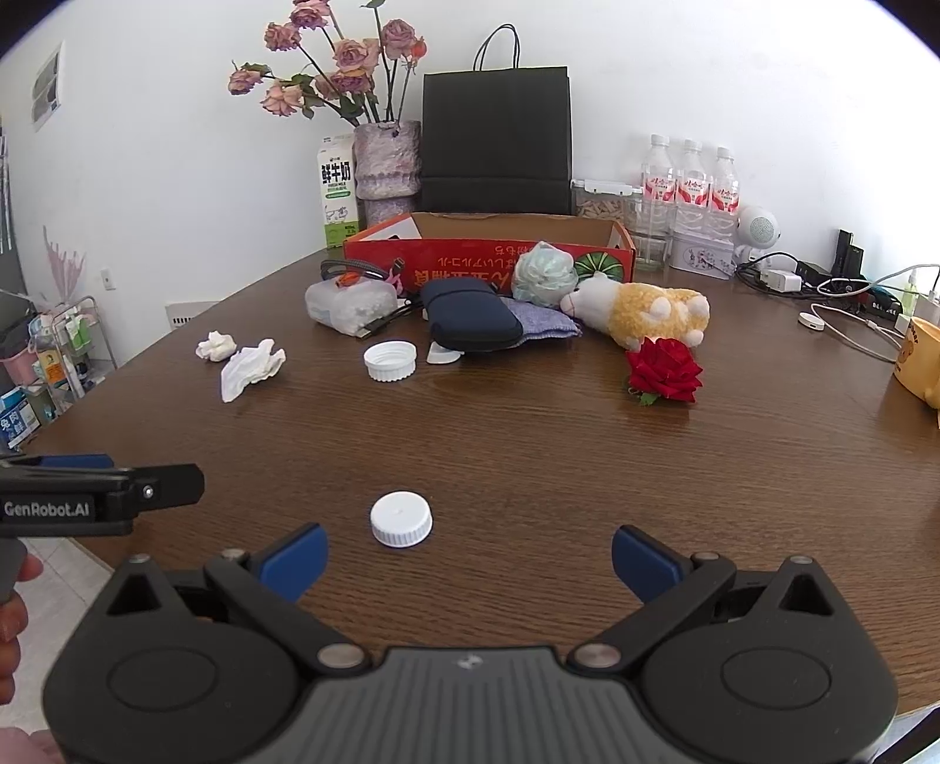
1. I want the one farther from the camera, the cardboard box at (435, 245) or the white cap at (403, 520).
cardboard box
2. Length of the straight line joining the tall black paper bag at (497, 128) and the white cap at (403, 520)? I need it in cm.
65.7
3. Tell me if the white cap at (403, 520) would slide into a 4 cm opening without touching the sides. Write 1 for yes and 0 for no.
1
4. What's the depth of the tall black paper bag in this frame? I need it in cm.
59.0
